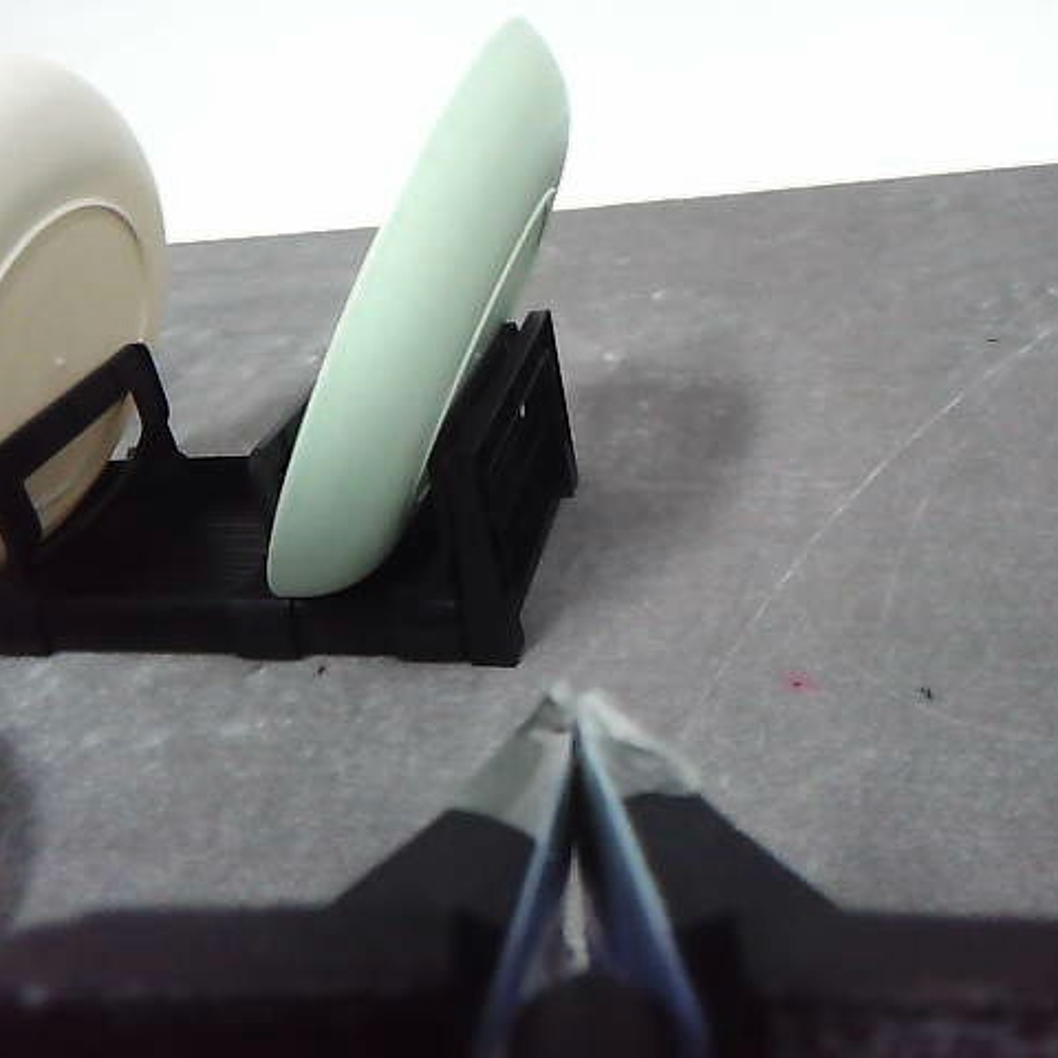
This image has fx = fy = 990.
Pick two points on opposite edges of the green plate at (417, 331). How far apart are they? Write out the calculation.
Real size ≈ 17.6 cm
Edge pixels: (282, 595), (554, 56)
Size in pixels = √((554 - 282)² + (595 - 56)²) = 604 px
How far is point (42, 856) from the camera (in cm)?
28.5
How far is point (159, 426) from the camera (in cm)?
43.0
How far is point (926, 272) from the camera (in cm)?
55.0
